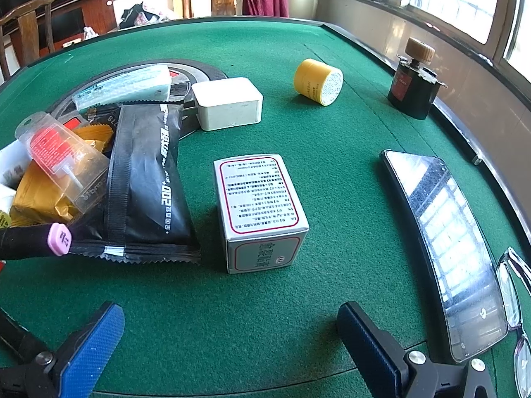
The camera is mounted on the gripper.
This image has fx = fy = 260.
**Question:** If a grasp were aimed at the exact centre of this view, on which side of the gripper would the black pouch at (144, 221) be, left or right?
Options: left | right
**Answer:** left

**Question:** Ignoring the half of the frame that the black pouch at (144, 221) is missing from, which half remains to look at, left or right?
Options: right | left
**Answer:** left

